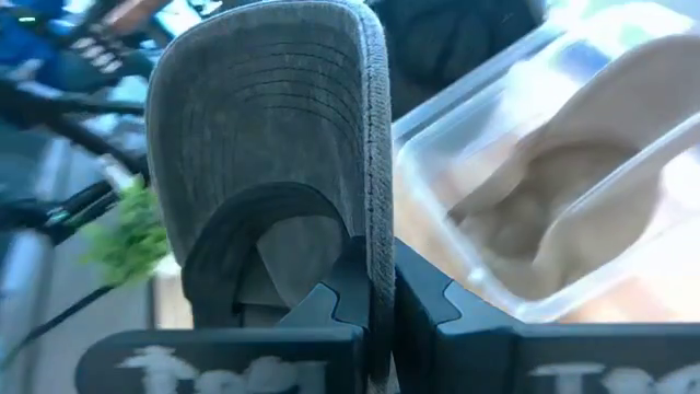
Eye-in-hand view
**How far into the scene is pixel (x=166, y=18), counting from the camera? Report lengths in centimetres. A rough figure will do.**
It's roughly 156 cm from the lens.

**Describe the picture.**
A gripper holds a dark grey cap by its brim, with a beige cap in a clear plastic bin on the right and a blurry green plant and cables on the left.

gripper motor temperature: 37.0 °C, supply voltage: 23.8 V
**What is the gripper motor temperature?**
The gripper motor temperature is 37.0 °C.

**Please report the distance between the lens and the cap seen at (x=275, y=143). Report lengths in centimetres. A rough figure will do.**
Somewhere near 17 cm.

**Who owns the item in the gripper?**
Can't tell from the photo.

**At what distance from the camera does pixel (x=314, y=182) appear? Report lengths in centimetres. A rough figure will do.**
Pixel (x=314, y=182) sits about 16 cm away.

